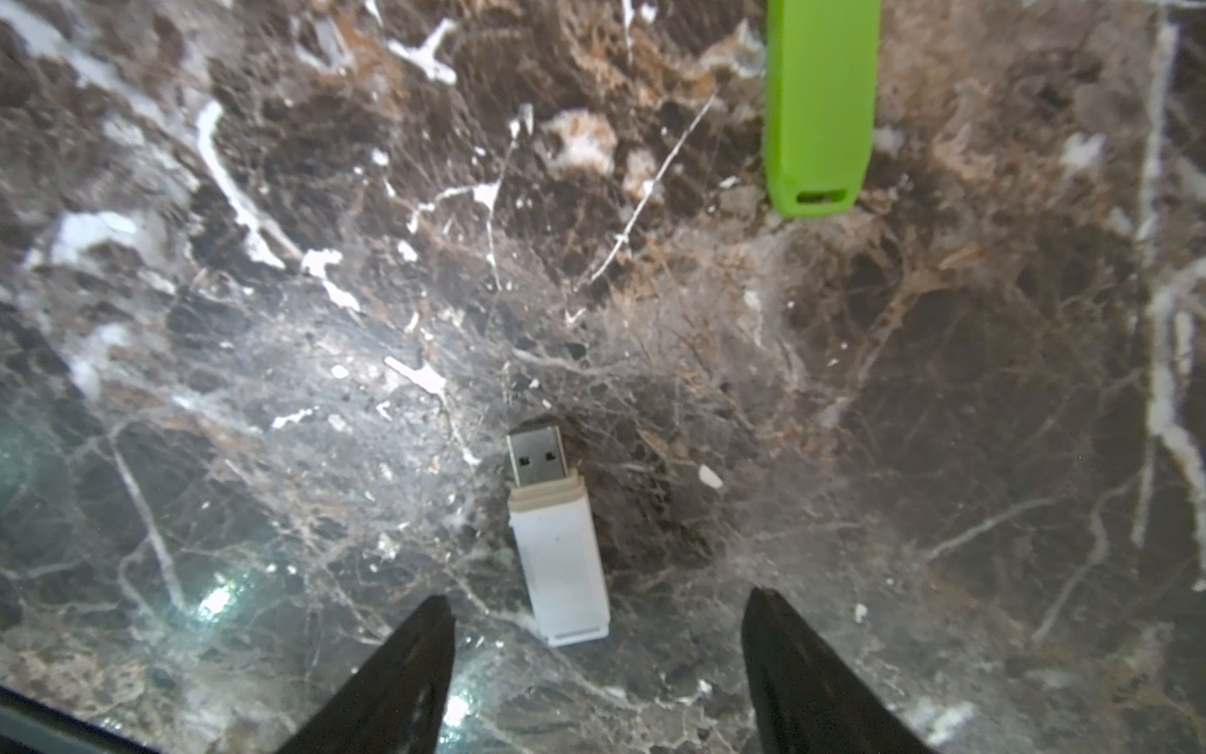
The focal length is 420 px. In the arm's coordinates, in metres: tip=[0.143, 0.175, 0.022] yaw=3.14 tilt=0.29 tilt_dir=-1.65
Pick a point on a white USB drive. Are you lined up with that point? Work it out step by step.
White USB drive: pixel (558, 555)
Going straight down, the gripper lands at: (602, 594)
Error right in the image ≈ -0.010 m
Error up in the image ≈ 0.010 m
Image right, in the arm's axes = (cos(yaw), sin(yaw)) = (cos(3.14), sin(3.14)) = (-1.000, 0.002)
Image up, in the arm's axes = (-sin(yaw), cos(yaw)) = (-0.002, -1.000)
Move = error right × image right + error up × image up = -0.010 × (-1.000, 0.002) + 0.010 × (-0.002, -1.000) = (0.010, -0.010) m
Target = tip + move = (0.143, 0.175) + (0.010, -0.010) = (0.153, 0.165) m
Distance to move = √(0.010² + (-0.010)²) = 0.014 m
Lined up (within 0.02 m)? 0.014 < 0.02, so yes
